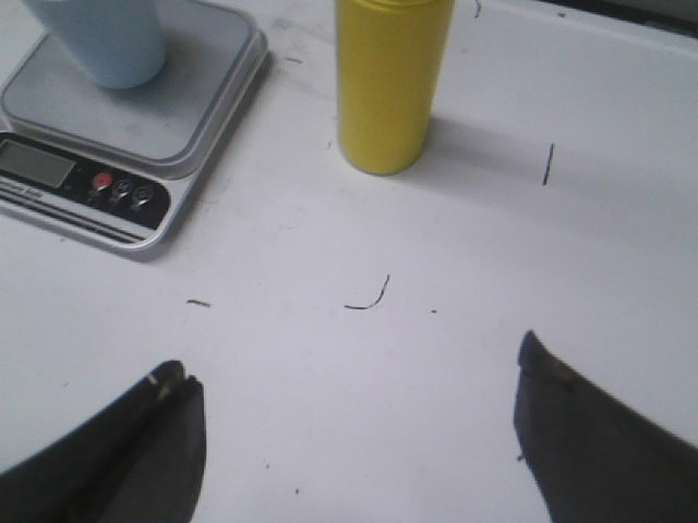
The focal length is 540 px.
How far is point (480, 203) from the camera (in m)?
0.376
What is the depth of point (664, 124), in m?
0.409
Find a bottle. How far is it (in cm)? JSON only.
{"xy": [390, 40], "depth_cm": 27.1}
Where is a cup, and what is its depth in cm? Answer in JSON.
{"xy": [112, 37], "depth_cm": 31.2}
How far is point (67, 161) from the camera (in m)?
0.357
